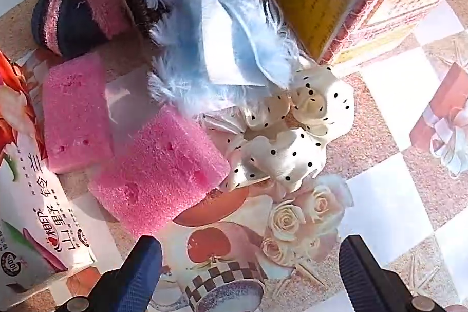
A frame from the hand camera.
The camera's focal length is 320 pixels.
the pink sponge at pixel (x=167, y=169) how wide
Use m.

0.043 meters

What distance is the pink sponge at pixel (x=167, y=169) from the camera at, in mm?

150 millimeters

